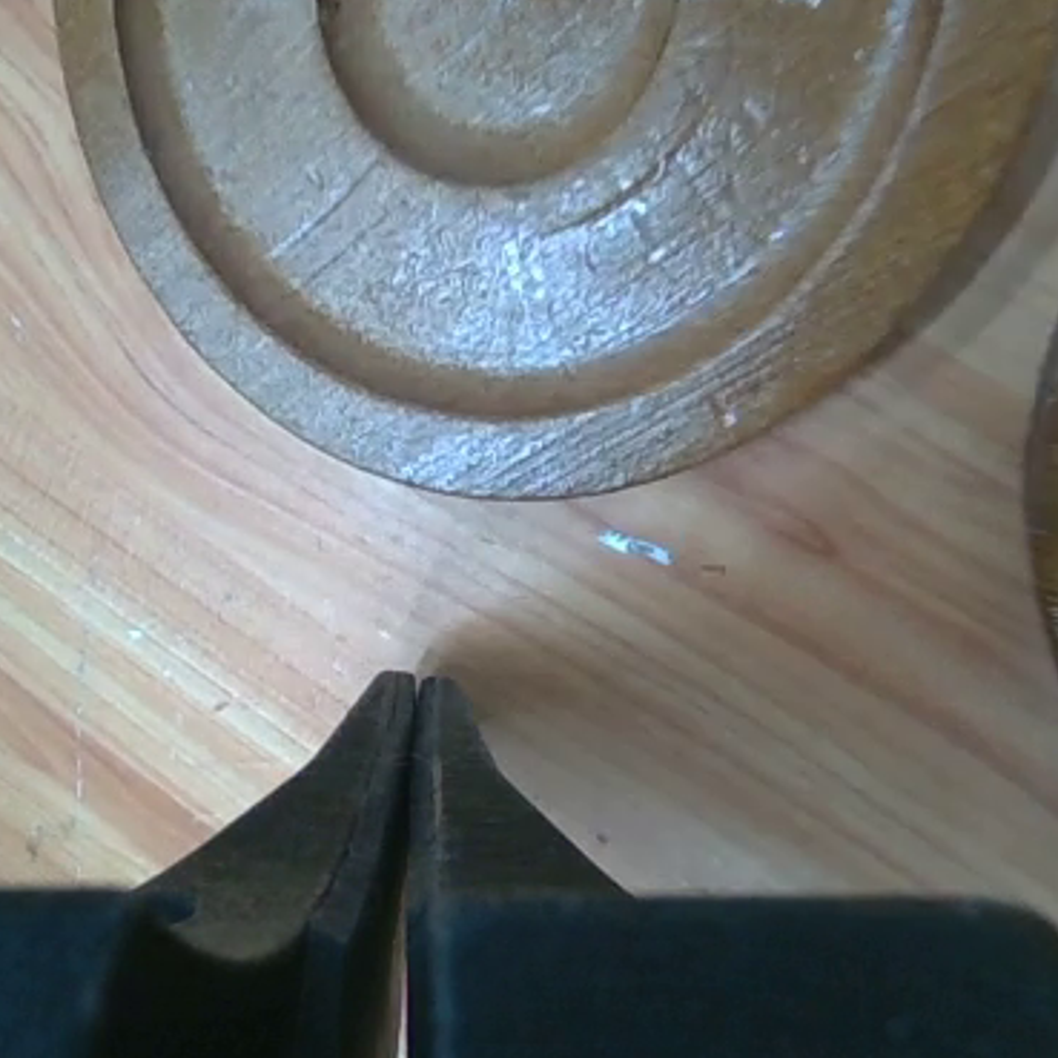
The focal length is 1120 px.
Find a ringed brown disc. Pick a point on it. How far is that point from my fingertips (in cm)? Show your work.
Where the fingertips would meet: pixel (416, 704), depth ≈ 14.9 cm
Ringed brown disc: pixel (526, 184), depth ≈ 11.8 cm
Forward = object depth − fingertip depth = 11.8 − 14.9 = -3.1 cm
Right of the fingertips ≈ 1.3 cm
Down from the fingertips ≈ -5.9 cm
Total distance = √(forward² + right² + down²) = √((-3.1)² + 1.3² + (-5.9)²) = 6.8 cm
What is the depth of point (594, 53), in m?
0.112
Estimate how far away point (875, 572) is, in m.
0.124
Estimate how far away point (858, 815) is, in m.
0.133
